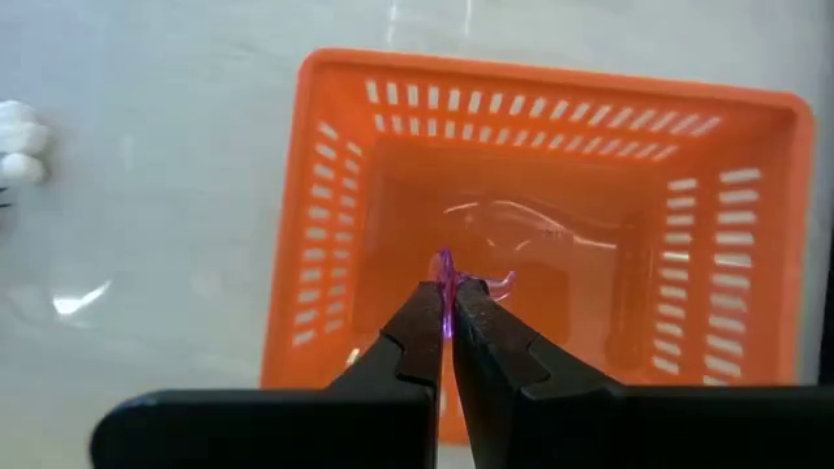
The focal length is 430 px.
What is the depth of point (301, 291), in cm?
13.5
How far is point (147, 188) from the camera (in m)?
0.186
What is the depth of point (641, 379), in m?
0.167
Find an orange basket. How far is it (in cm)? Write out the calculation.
Location: (547, 80)
Endpoints: (281, 216), (802, 258)
Span in the image = √((802 − 281)² + (258 − 216)²) = 523 px
Actual span ≈ 15.2 cm
Distance = focal length × actual span ÷ span in the image = 430 × 15.2 ÷ 523 = 12.5 cm
